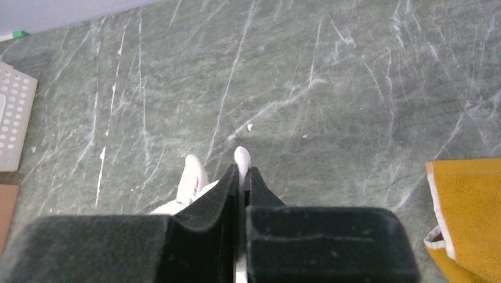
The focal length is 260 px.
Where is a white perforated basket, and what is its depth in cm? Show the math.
Position in the image: (18, 84)
Edges: (18, 71), (18, 166)
Apparent size = 166 − 71 = 95 px
Physical size ≈ 18.3 cm
Distance = focal length × physical size / apparent size = 260 × 18.3 / 95 = 50.1 cm
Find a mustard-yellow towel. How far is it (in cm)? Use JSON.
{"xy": [463, 241], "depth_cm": 22.4}
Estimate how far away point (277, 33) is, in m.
0.373
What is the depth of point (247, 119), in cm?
35.7
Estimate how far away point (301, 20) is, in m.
0.365
